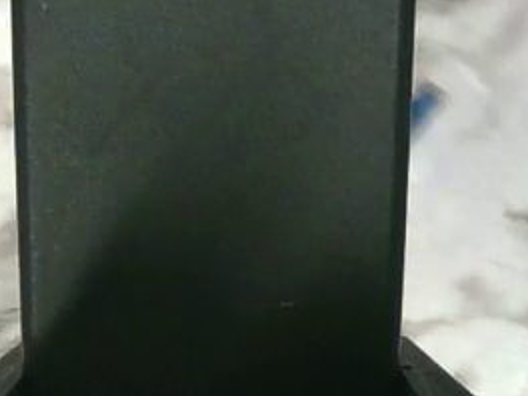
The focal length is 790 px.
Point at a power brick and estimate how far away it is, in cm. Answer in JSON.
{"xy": [205, 253], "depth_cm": 11.9}
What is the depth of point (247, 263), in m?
0.119
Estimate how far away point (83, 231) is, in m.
0.120
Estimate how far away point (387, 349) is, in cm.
12.0
